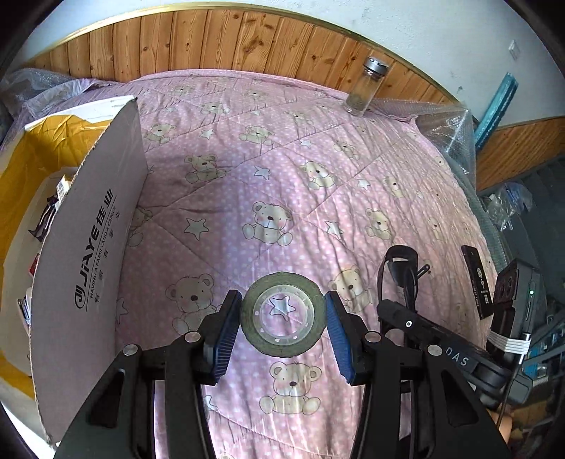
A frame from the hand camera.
Input: Is the surface at x=316, y=102 out past 38 inches from the camera?
Output: no
Input: how far away is the bed at x=318, y=148 from the camera in this shot
Use a full sentence.
Output: The camera sees the bed at x=318, y=148 at a depth of 14.5 inches.
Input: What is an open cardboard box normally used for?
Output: Storing or carrying things
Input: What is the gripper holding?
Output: The gripper is holding a green ring-shaped object, like a roll of tape.
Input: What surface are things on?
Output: A pink quilted cover with teddy bears and stars
Input: How much distance separates the camera from the surface at x=288, y=421? Use a full sentence.
Output: The surface at x=288, y=421 lies at roughly 6.1 inches from the camera.
Input: From this vantage point, how far off is the surface at x=280, y=341? Use a full sentence.
Output: The scene depth at the surface at x=280, y=341 is 4.2 inches.
